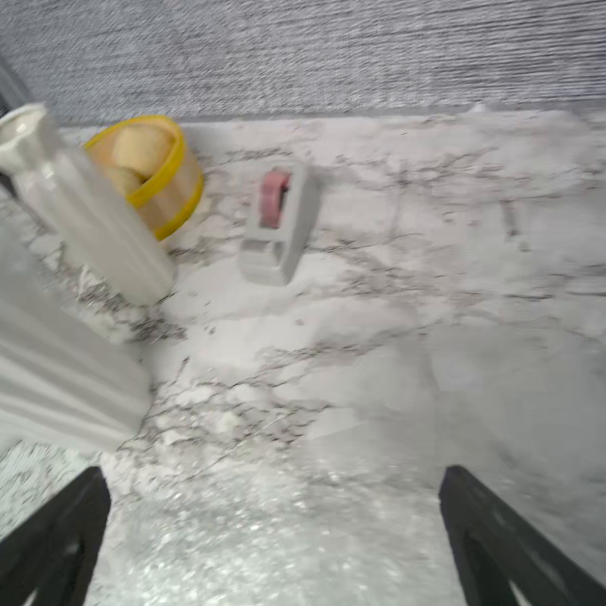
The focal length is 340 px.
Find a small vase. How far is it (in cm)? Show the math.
Pixel: (61, 185)
Endpoints: (57, 232), (108, 180)
Size in the image = √((108 − 57)² + (232 − 180)²) = 73 px
Real size ≈ 5.4 cm
Distance = focal length × real size ÷ size in the image = 340 × 5.4 ÷ 73 = 25.2 cm
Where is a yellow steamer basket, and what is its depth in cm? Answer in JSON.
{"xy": [167, 198], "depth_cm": 39.1}
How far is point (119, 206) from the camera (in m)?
0.291
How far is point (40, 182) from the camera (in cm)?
24.0
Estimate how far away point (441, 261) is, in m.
0.308
